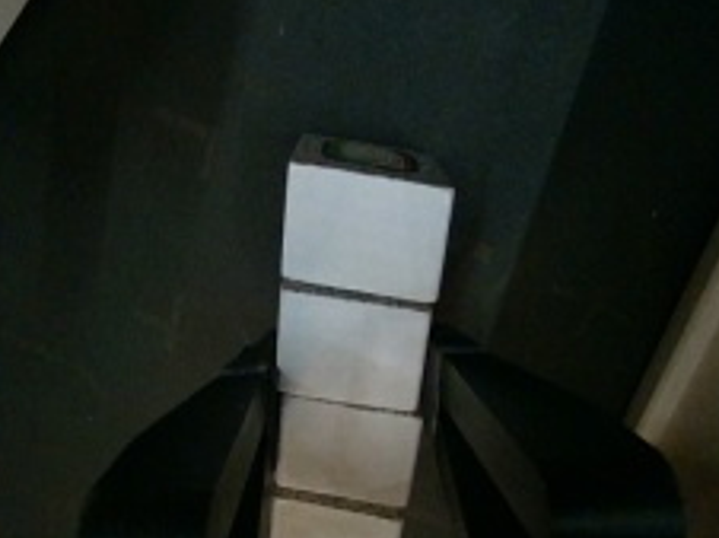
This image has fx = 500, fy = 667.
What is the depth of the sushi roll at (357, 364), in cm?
12.3
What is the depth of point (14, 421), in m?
0.185
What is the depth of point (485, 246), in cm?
15.5
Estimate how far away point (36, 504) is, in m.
0.195
